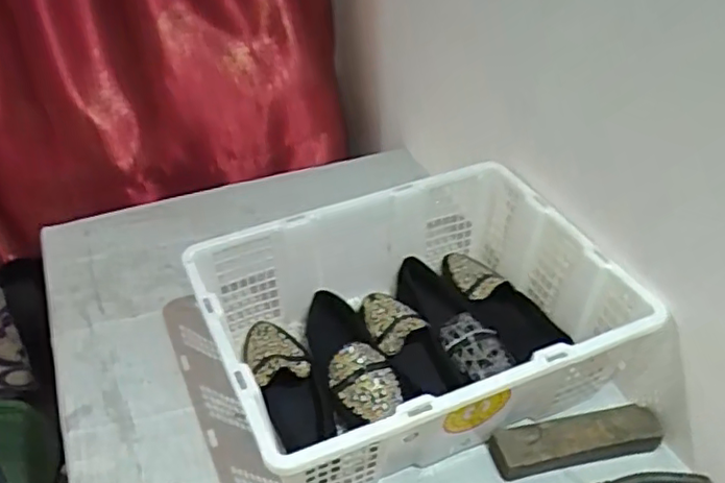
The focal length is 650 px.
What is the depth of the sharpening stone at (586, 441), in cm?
77.5
